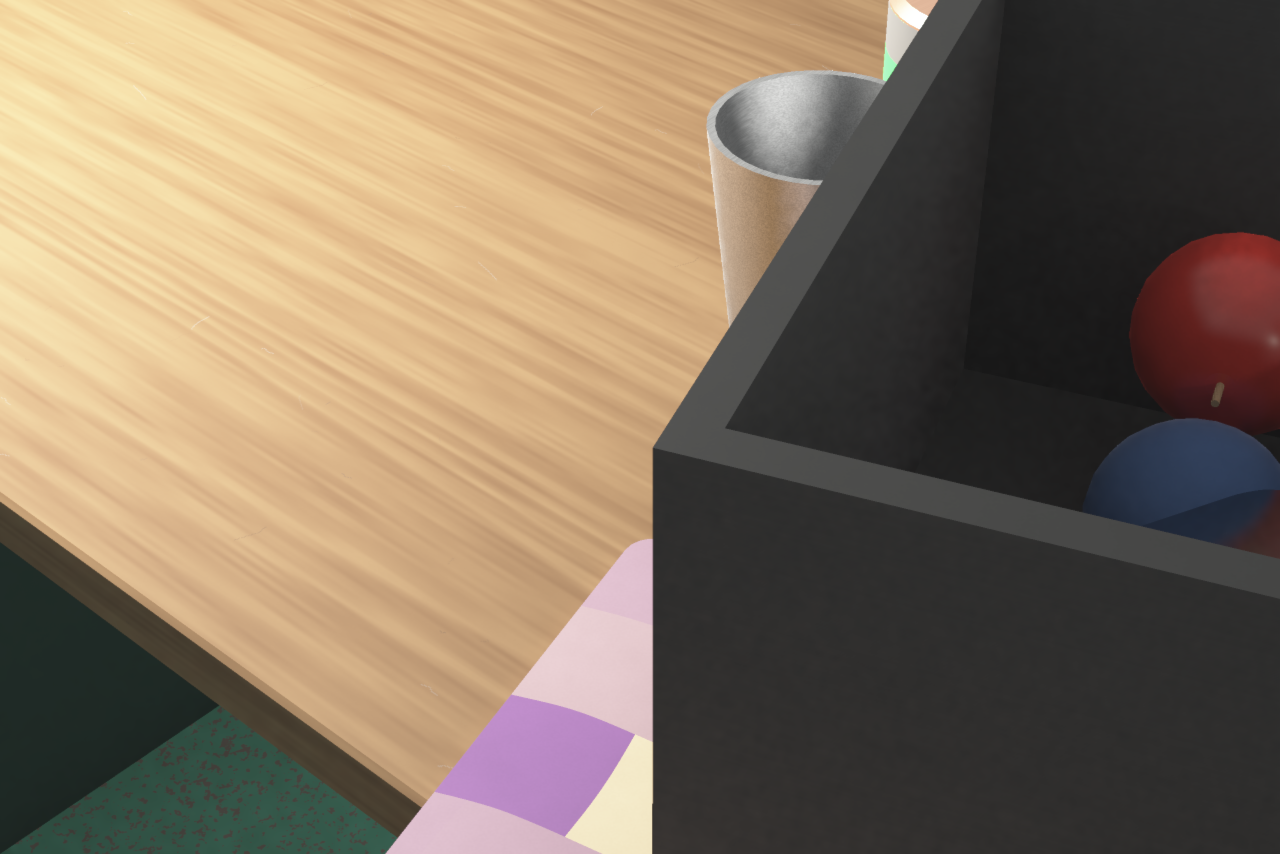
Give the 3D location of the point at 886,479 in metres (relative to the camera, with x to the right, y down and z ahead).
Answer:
(0.054, 0.012, 0.455)

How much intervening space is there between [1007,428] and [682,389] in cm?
12.1

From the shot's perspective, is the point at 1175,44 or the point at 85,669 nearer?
the point at 1175,44

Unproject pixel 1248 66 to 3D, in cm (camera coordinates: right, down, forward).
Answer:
(19.6, -11.6, 66.5)

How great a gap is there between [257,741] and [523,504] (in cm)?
80.4

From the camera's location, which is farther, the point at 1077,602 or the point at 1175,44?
the point at 1175,44

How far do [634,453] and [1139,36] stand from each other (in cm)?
22.5

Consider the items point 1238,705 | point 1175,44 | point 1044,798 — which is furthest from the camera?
point 1175,44

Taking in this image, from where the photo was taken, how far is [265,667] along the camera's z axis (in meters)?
0.656

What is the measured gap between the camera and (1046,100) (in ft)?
2.291

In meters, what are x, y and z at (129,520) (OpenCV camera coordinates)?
(-0.176, 0.032, 0.714)

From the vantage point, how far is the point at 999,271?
2.440ft

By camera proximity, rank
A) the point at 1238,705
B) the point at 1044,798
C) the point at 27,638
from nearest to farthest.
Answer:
the point at 1238,705
the point at 1044,798
the point at 27,638

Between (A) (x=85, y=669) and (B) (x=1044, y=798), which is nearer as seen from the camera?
(B) (x=1044, y=798)

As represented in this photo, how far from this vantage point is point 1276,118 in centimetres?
67.1

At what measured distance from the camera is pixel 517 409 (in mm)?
764

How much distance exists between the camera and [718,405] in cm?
47.7

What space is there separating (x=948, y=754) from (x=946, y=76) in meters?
0.227

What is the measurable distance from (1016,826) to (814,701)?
2.21 inches

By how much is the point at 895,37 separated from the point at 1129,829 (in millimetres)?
398

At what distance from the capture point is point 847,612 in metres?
0.471

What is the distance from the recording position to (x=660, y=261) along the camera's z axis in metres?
0.844

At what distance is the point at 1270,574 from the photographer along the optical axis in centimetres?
42.9
